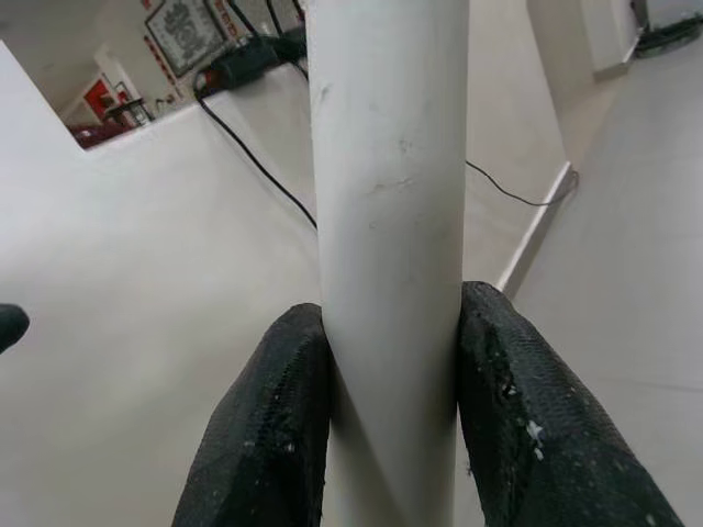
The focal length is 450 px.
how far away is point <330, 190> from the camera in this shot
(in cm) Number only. 7.6
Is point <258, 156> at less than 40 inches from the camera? yes
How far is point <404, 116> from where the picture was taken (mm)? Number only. 70
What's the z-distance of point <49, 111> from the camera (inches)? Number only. 19.3
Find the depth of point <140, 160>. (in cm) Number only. 55.5
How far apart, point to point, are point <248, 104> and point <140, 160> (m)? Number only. 0.186
